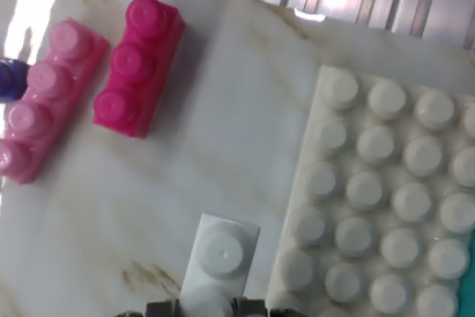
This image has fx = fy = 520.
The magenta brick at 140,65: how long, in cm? close to 8.9 centimetres
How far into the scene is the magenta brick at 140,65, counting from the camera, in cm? Looks like 33.9 centimetres.
